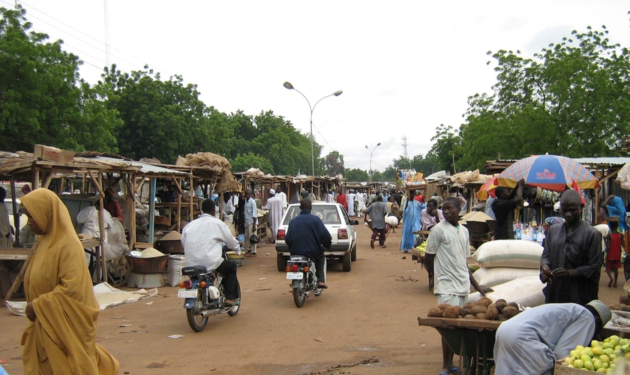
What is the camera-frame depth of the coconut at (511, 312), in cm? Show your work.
Edges: (500, 317), (516, 307)
Physical size across the view ≈ 15.5 cm
Apparent size = sqrt((516 - 500)^2 + (317 - 307)^2) = 19 px
Focal length ≈ 550 px
Depth = focal length * physical size / apparent size = 550 * 15.5 / 19 = 448.7 cm
